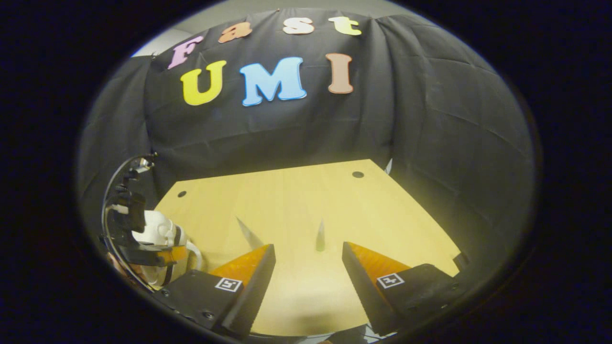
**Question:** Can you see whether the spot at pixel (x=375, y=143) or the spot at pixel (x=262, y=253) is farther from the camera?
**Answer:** the spot at pixel (x=375, y=143)

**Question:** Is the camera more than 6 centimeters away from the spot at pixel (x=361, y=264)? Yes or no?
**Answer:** yes

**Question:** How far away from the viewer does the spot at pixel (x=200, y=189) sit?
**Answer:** ~59.8 centimeters

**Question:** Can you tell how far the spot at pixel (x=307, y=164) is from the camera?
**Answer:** ~88.9 centimeters

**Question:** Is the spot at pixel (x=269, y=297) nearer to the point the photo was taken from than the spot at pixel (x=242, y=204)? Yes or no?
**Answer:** yes

